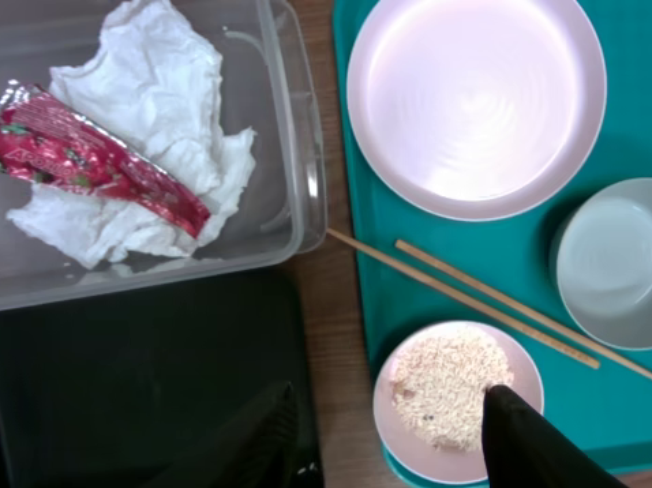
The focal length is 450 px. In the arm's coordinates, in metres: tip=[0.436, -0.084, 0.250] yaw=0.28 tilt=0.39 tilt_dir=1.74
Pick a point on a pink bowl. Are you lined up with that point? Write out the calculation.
Pink bowl: pixel (441, 465)
Spot straight below the gripper: (377, 267)
Gap right in the image ≈ 0.049 m
Gap up in the image ≈ -0.146 m
Image right, in the arm's axes = (cos(yaw), sin(yaw)) = (cos(0.28), sin(0.28)) = (0.961, 0.276)
Image up, in the arm's axes = (-sin(yaw), cos(yaw)) = (-0.276, 0.961)
Move = gap right × image right + gap up × image up = 0.049 × (0.961, 0.276) + (-0.146) × (-0.276, 0.961) = (0.087, -0.127) m
Goal = tip + move = (0.436, -0.084) + (0.087, -0.127) = (0.523, -0.211) m
Distance to move = √(0.087² + (-0.127)²) = 0.154 m
Lined up (within 0.02 m)? 0.154 ≥ 0.02, so no
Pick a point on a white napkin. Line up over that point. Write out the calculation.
White napkin: pixel (143, 89)
Spot straight below the gripper: (377, 267)
Gap right in the image ≈ -0.160 m
Gap up in the image ≈ 0.126 m
Image right, in the arm's axes = (cos(yaw), sin(yaw)) = (cos(0.28), sin(0.28)) = (0.961, 0.276)
Image up, in the arm's axes = (-sin(yaw), cos(yaw)) = (-0.276, 0.961)
Move = gap right × image right + gap up × image up = -0.160 × (0.961, 0.276) + 0.126 × (-0.276, 0.961) = (-0.189, 0.077) m
Goal = tip + move = (0.436, -0.084) + (-0.189, 0.077) = (0.247, -0.007) m
Distance to move = √((-0.189)² + 0.077²) = 0.204 m
Already lined up (within 0.02 m)? 0.204 ≥ 0.02, so no
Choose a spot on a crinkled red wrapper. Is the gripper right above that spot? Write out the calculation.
Crinkled red wrapper: pixel (41, 143)
Spot straight below the gripper: (377, 267)
Gap right in the image ≈ -0.208 m
Gap up in the image ≈ 0.084 m
Image right, in the arm's axes = (cos(yaw), sin(yaw)) = (cos(0.28), sin(0.28)) = (0.961, 0.276)
Image up, in the arm's axes = (-sin(yaw), cos(yaw)) = (-0.276, 0.961)
Move = gap right × image right + gap up × image up = -0.208 × (0.961, 0.276) + 0.084 × (-0.276, 0.961) = (-0.223, 0.023) m
Goal = tip + move = (0.436, -0.084) + (-0.223, 0.023) = (0.213, -0.061) m
Distance to move = √((-0.223)² + 0.023²) = 0.224 m
Lined up (within 0.02 m)? 0.224 ≥ 0.02, so no
